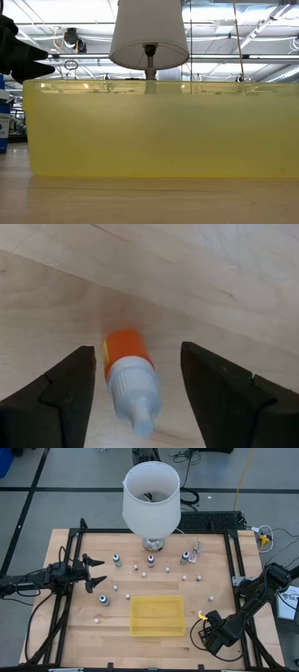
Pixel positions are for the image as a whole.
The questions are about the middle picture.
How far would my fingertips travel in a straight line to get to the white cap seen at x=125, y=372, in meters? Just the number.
0.021
